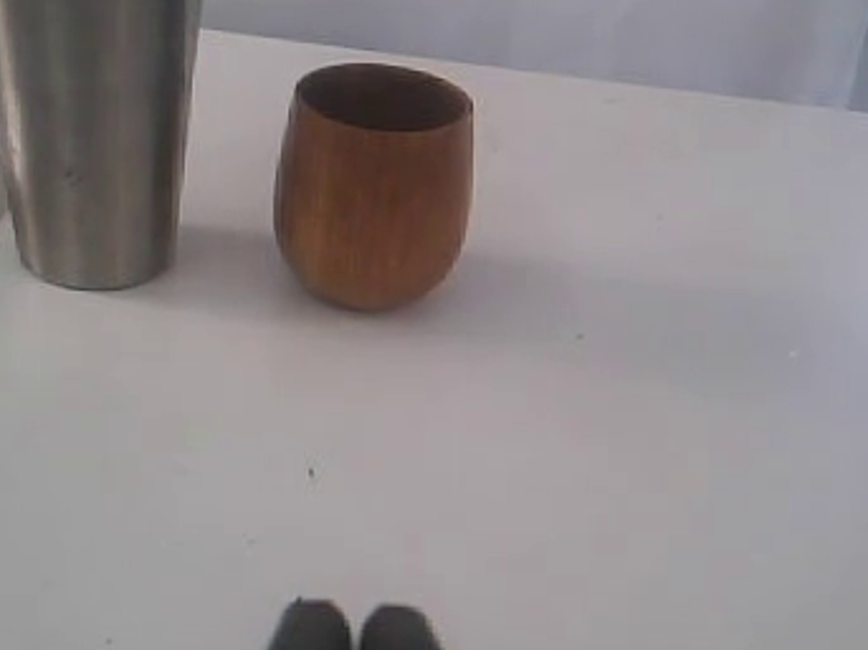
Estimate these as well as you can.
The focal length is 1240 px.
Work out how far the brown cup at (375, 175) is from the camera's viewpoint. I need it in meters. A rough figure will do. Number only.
0.45
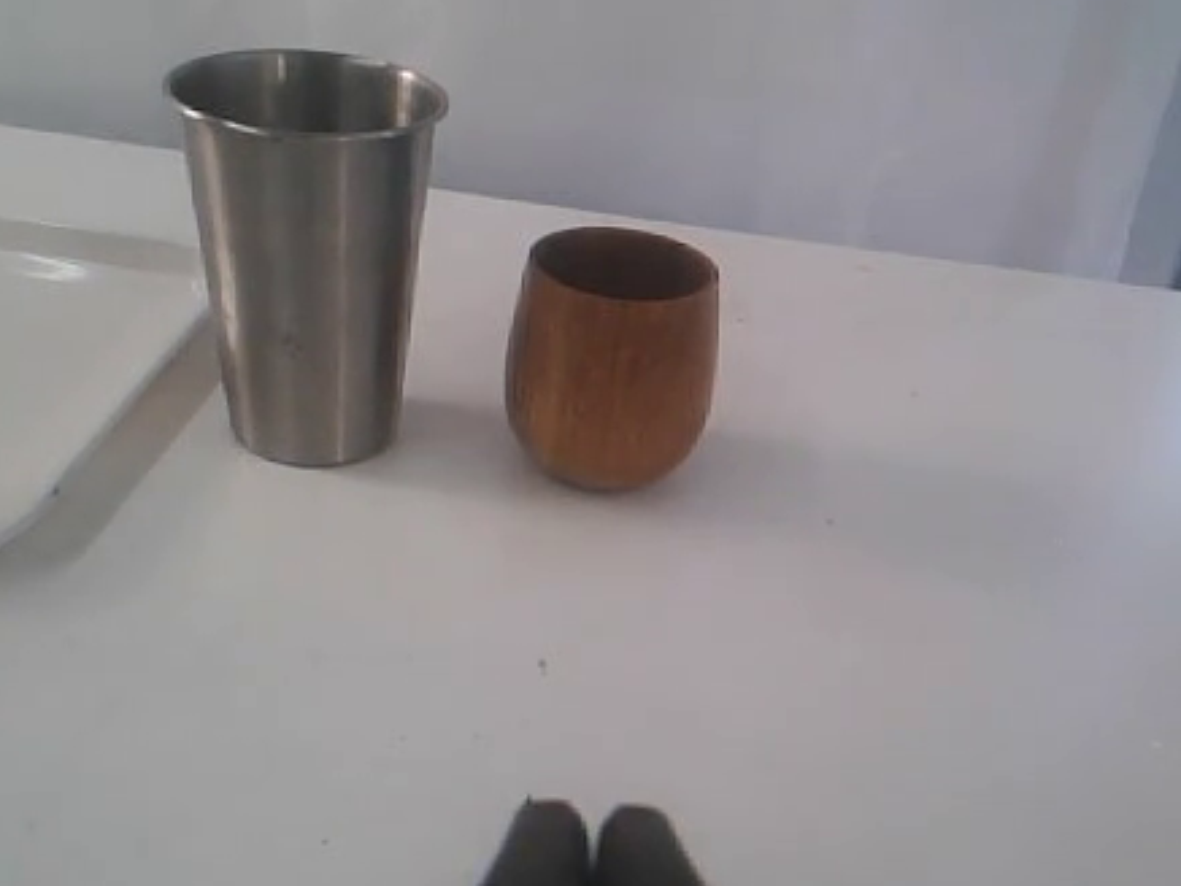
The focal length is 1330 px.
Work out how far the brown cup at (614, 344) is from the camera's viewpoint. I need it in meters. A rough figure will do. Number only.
0.45
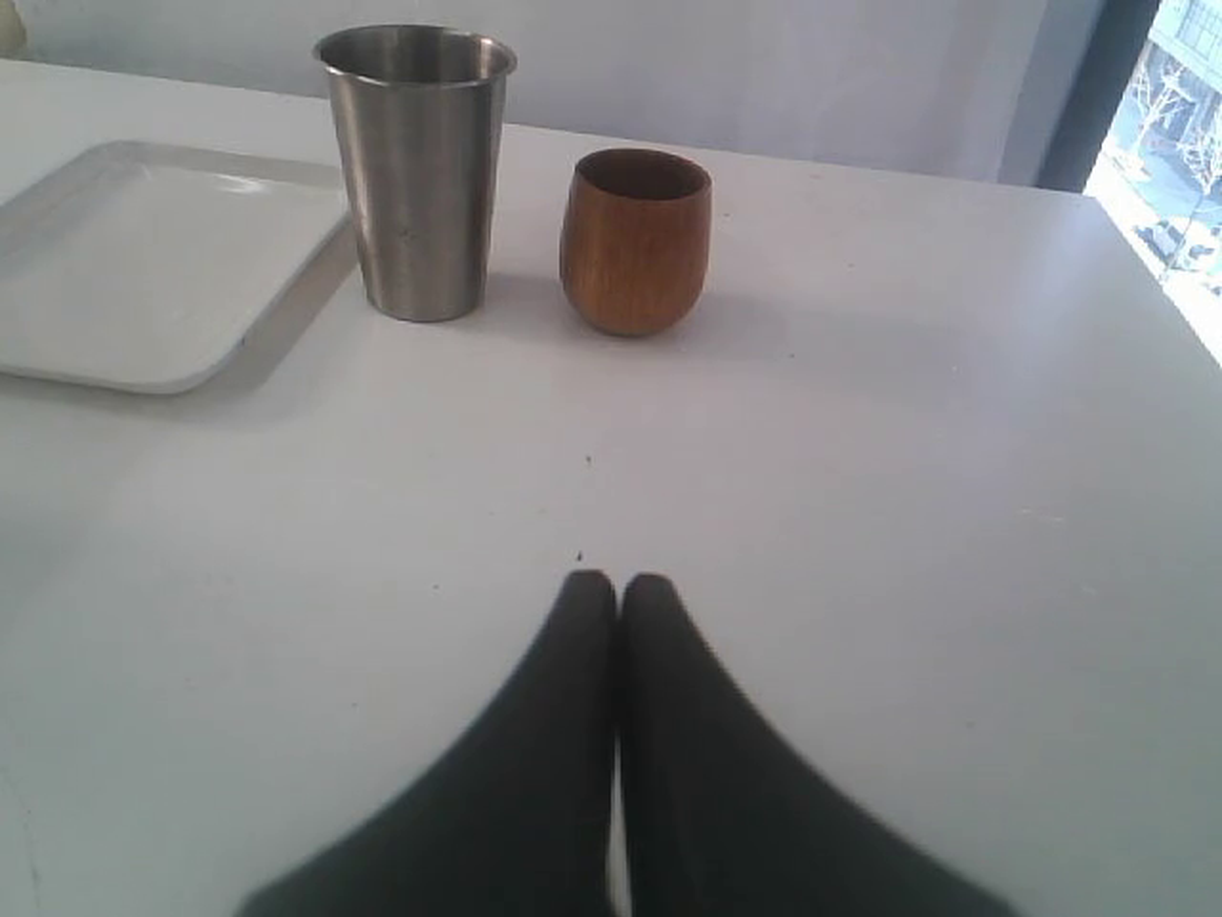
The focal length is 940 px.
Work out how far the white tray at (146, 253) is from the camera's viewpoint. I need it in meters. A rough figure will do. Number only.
0.52
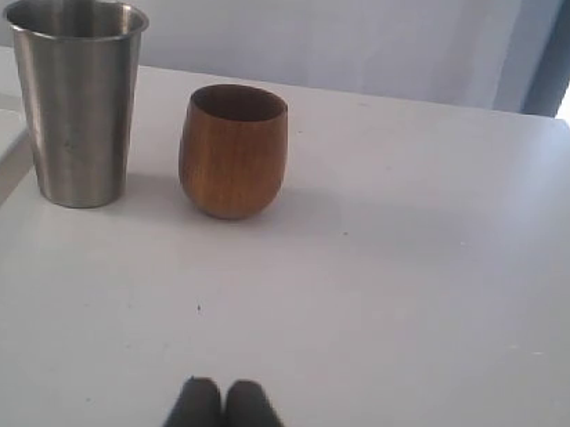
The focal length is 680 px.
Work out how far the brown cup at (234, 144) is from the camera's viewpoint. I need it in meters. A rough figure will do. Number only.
0.45
